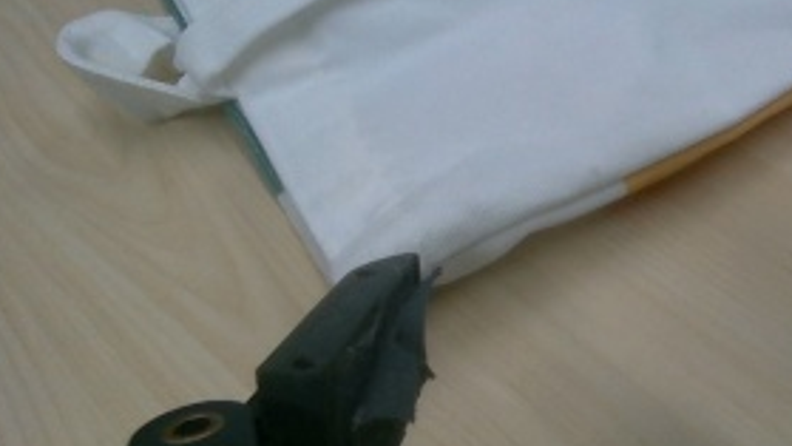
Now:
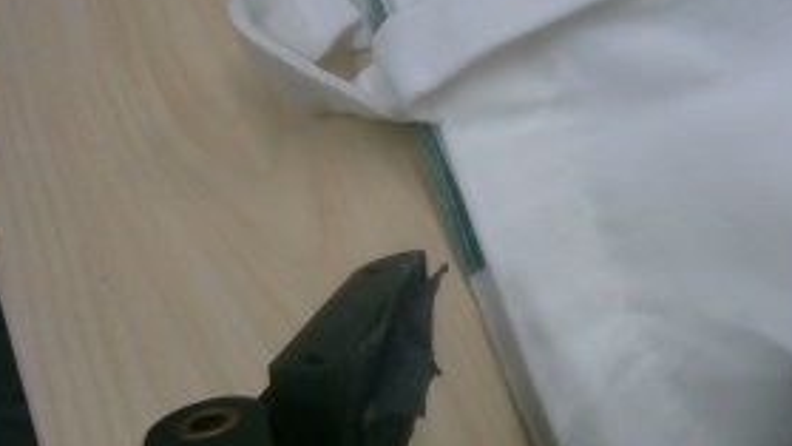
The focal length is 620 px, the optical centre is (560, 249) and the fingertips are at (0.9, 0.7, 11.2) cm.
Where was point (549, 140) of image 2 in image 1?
[322, 90]
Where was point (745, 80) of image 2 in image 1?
[468, 19]
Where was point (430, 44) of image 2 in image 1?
[216, 39]
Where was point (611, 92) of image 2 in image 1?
[366, 48]
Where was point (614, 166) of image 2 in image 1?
[374, 96]
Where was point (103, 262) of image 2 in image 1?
[0, 265]
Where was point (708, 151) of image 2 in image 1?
[444, 72]
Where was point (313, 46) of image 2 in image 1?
[134, 65]
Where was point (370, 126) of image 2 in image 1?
[196, 120]
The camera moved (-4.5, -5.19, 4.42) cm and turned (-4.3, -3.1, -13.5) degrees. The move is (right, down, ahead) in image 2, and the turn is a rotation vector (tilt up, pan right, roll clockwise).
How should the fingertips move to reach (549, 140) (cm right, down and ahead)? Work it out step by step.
Match in image 1: (322, 90)
Lens distortion: small
With the camera's turn undone = (322, 90) rotated by (4.3, 3.1, 13.5) degrees = (403, -5)
Disparity in x = 403 - 549 = -146 px
Pixels from centre = 403 - 560 = -157 px
Depth = (focal length * move right - pixels from centre * move ahead) / disparity = (620 * (-4.5) - (-157) * 4.42) / (-146) = (-2790 - (-693.94)) / (-146) = -2096.06 / (-146) = 14.4 cm
Right of the camera = (x - centre x) * depth / focal length = (549 - 560) * 14.4 / 620 = -0.3 cm
Down from the camera = (y - centre y) * depth / focal length = (140 - 249) * 14.4 / 620 = -2.5 cm
Offset = (right, down, depth) - fingertips = (-0.3, -2.5, 14.4) - (0.9, 0.7, 11.2) = (-1.2, -3.2, 3.2) cm
Is that point where the fingertips would close? no
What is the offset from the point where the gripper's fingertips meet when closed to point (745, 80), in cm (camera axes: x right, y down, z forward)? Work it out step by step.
Match in image 1: (468, 19)
Lens distortion: small
With the camera's turn undone = (468, 19) rotated by (4.3, 3.1, 13.5) degrees = (563, -46)
Disparity in x = 563 - 745 = -182 px
Pixels from centre = 563 - 560 = 3 px
Depth = (focal length * move right - pixels from centre * move ahead) / disparity = (620 * (-4.5) - 3 * 4.42) / (-182) = (-2790 - 13.26) / (-182) = -2803.26 / (-182) = 15.4 cm
Right of the camera = (x - centre x) * depth / focal length = (745 - 560) * 15.4 / 620 = 4.6 cm
Down from the camera = (y - centre y) * depth / focal length = (80 - 249) * 15.4 / 620 = -4.2 cm
Offset = (right, down, depth) - fingertips = (4.6, -4.2, 15.4) - (0.9, 0.7, 11.2) = (3.7, -4.9, 4.2) cm
Is that point where the fingertips would close? no
